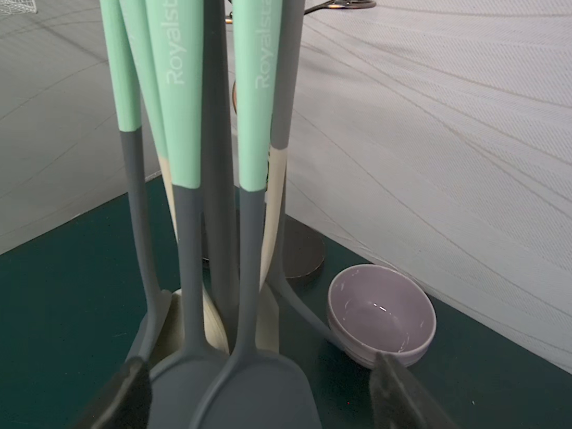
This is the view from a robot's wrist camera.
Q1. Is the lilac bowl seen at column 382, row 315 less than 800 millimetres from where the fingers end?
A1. yes

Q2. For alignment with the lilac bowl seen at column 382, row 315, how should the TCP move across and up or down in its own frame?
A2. right by 155 millimetres / down by 253 millimetres

